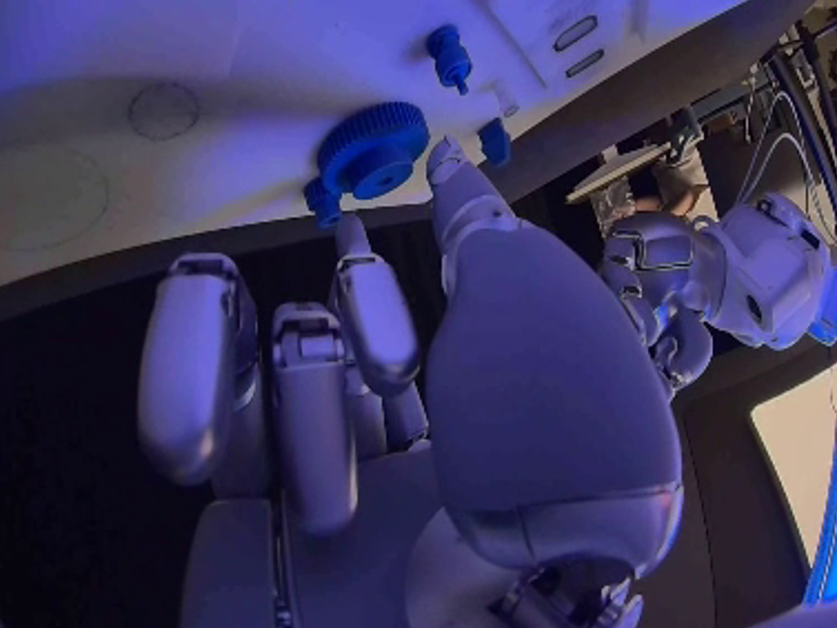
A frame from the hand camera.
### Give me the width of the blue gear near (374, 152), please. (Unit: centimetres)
Roughly 5.5 cm.

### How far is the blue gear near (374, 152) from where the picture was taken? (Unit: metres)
Roughly 0.137 m.

